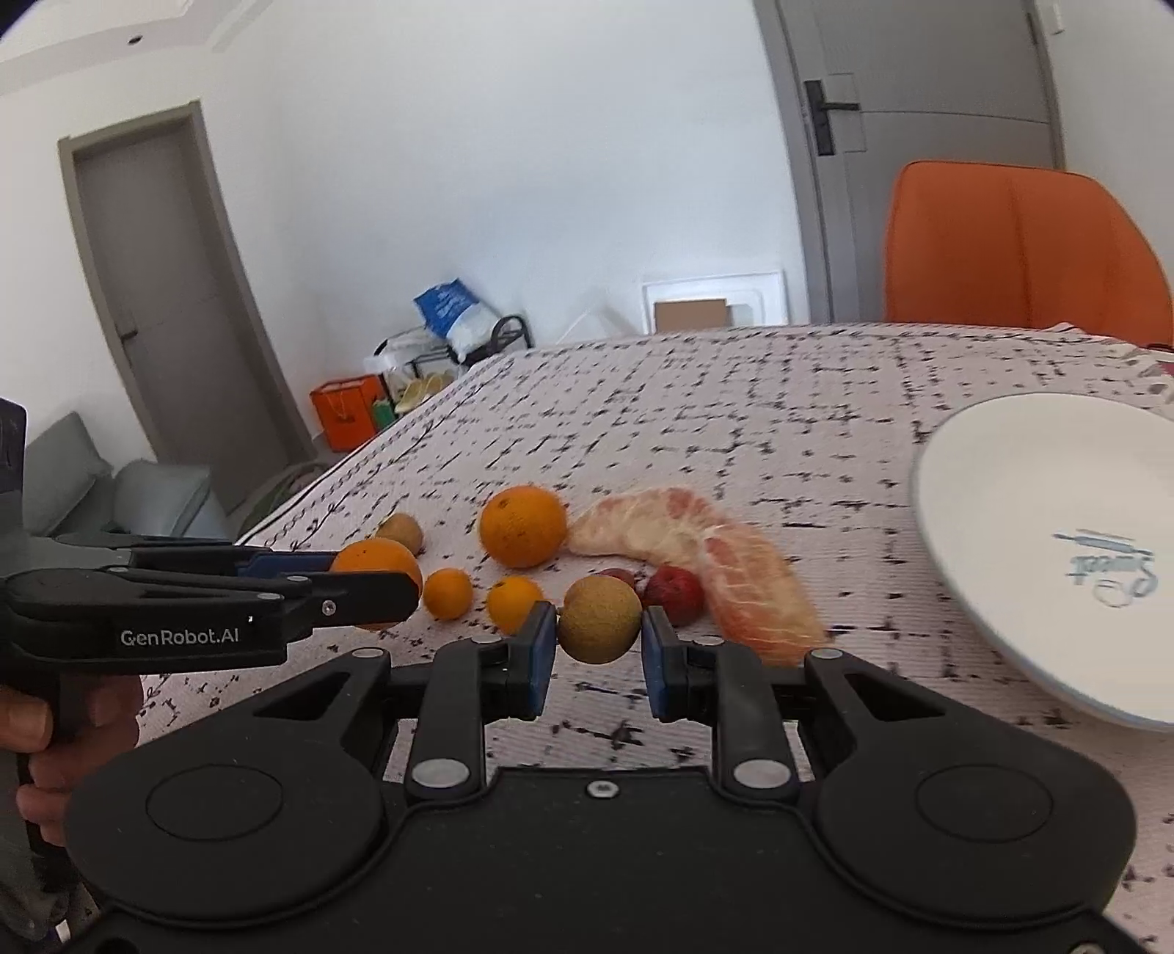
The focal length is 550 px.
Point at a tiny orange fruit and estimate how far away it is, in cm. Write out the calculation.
Pixel: (523, 521)
Edges: (478, 526), (566, 526)
Apparent size = 566 - 478 = 88 px
Real size ≈ 4.2 cm
Distance = focal length · real size / apparent size = 550 · 4.2 / 88 = 26.2 cm
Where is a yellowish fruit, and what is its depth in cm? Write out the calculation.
Pixel: (601, 607)
Edges: (591, 663), (609, 576)
Apparent size = √((609 - 591)² + (663 - 576)²) = 89 px
Real size ≈ 2.2 cm
Distance = focal length · real size / apparent size = 550 · 2.2 / 89 = 13.6 cm
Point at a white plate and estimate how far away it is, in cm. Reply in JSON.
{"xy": [1041, 498], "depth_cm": 19.7}
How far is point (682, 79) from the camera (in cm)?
129.3
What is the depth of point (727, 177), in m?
1.43
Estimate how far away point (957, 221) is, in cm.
54.1
